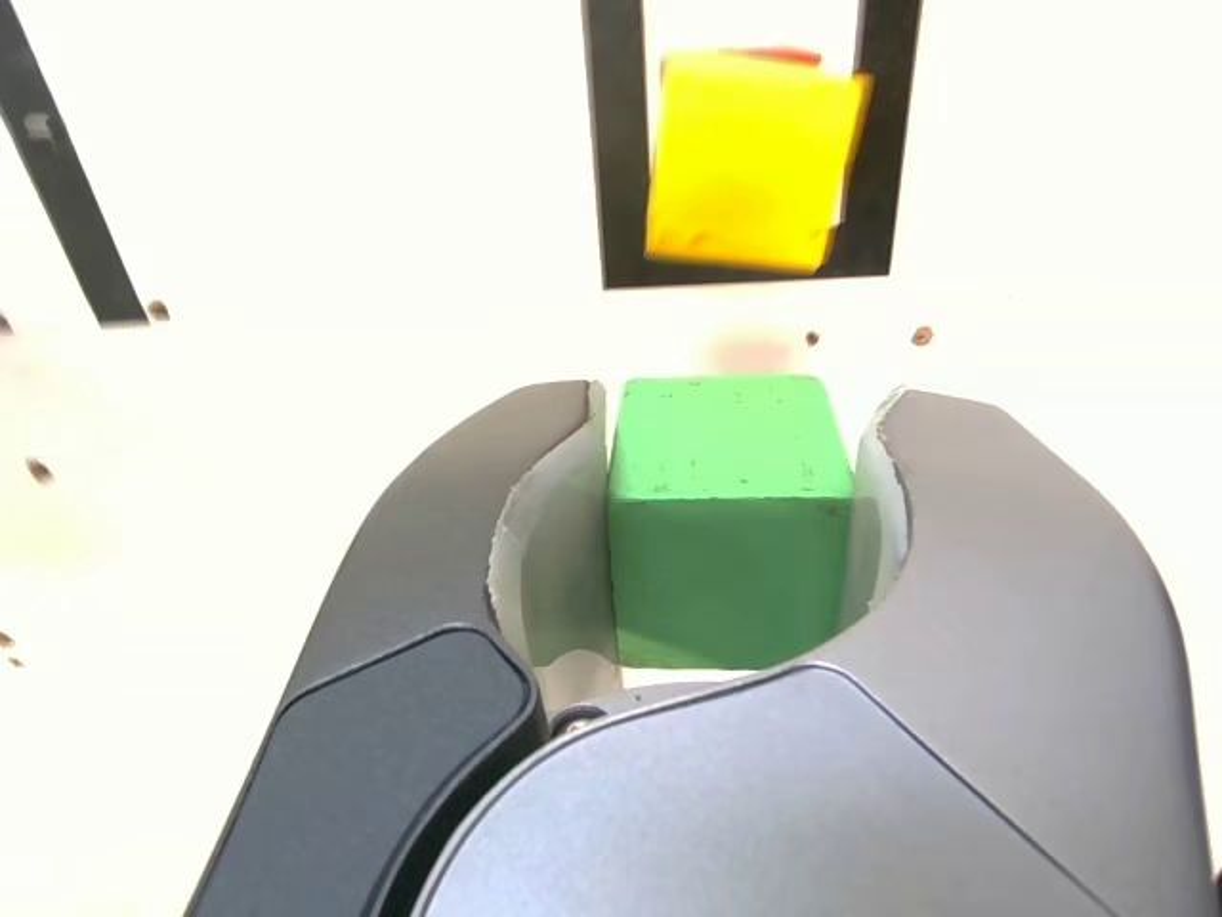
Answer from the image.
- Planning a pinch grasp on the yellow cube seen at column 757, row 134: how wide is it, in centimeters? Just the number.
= 4.1
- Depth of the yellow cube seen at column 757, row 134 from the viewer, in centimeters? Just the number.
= 15.6
